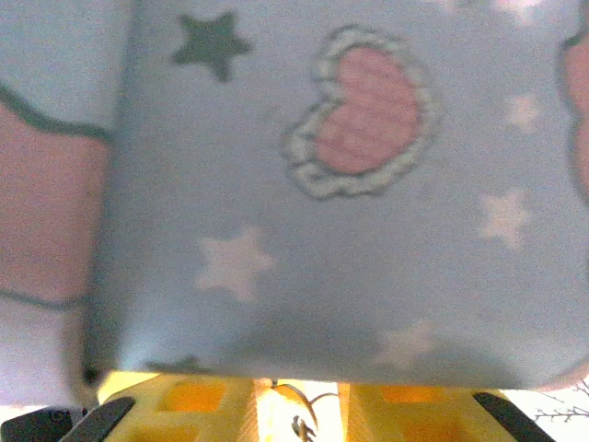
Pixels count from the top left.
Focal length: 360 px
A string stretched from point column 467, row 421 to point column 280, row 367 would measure 3 centimetres.
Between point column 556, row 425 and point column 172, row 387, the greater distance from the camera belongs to point column 556, row 425.
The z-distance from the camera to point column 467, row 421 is 6 centimetres.
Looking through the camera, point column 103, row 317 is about 6 centimetres away.
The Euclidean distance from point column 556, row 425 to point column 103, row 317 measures 12 centimetres.
